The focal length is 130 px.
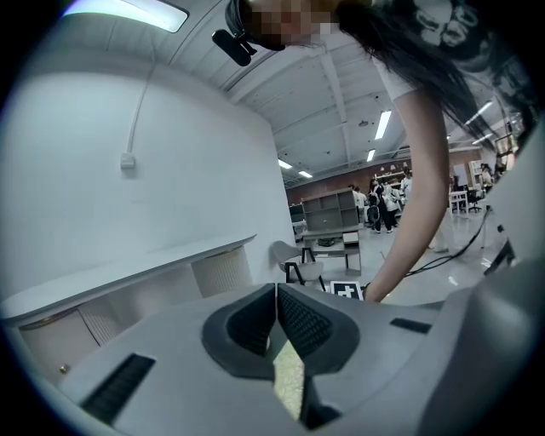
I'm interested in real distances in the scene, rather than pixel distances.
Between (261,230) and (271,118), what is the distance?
7.012 feet

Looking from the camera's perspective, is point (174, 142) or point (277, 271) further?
point (277, 271)

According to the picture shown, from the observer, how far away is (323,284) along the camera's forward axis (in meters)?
1.581

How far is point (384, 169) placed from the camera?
4.025m

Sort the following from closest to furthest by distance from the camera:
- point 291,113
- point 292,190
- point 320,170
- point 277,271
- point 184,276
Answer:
point 184,276, point 277,271, point 291,113, point 320,170, point 292,190

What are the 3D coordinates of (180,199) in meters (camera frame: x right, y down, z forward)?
(-0.678, -0.135, 0.818)

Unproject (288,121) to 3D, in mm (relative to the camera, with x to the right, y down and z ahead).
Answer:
(317, -1975, 2243)

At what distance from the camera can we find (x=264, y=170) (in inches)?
69.56

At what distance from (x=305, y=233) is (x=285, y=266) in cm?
106.0

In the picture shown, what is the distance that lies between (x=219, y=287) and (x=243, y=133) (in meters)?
1.759

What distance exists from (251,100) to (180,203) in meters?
1.942

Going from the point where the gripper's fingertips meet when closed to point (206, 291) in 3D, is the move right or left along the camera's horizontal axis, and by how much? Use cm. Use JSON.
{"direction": "left", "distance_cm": 31.7}

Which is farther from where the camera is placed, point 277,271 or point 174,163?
point 277,271

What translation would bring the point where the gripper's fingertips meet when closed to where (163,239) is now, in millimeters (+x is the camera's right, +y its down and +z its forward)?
(-725, 90, 582)

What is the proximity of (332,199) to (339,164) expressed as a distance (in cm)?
382.2

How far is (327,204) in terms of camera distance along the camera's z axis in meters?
2.095

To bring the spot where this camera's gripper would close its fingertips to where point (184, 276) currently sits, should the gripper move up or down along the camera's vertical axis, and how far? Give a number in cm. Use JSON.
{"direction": "down", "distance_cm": 35.5}

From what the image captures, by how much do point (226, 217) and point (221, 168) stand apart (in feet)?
1.616

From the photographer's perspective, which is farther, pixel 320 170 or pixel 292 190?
pixel 292 190

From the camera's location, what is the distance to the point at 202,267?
0.504m

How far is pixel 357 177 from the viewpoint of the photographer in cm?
452.1

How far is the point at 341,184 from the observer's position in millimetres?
4781

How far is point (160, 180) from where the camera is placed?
2.317 ft

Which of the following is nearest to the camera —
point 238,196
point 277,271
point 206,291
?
point 206,291

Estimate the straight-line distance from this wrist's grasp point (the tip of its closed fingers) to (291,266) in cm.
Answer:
120.9

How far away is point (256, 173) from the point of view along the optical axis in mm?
1607

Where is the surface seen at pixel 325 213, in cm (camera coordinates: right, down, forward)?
(92.3, -8.1, 213.5)
